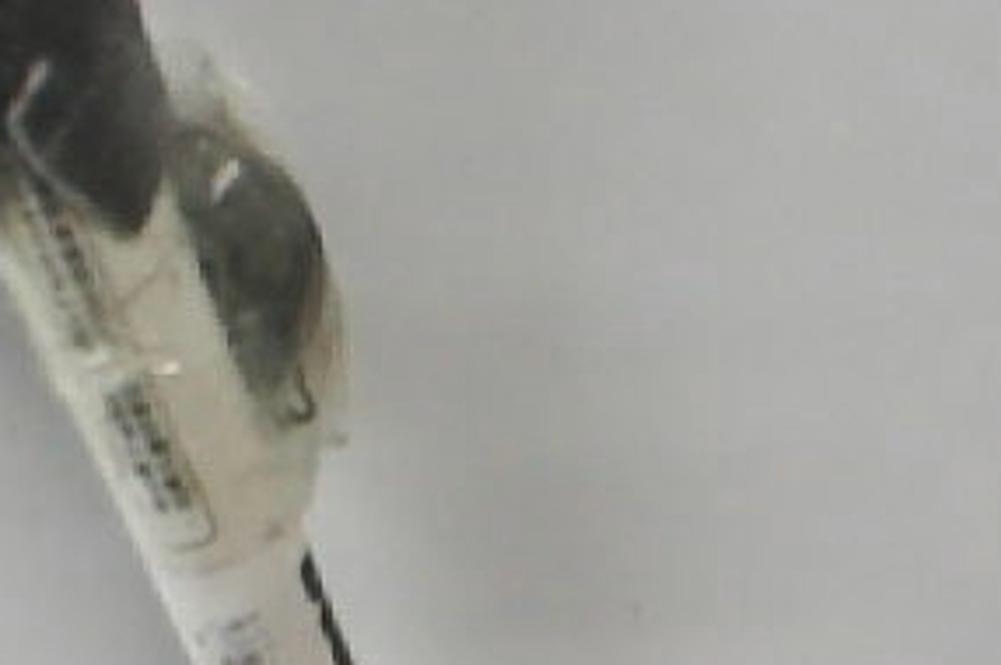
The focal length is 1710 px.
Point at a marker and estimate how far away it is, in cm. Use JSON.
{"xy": [152, 243], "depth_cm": 13.9}
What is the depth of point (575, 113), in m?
0.16
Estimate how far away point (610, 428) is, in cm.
17.8
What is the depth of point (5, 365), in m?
0.17
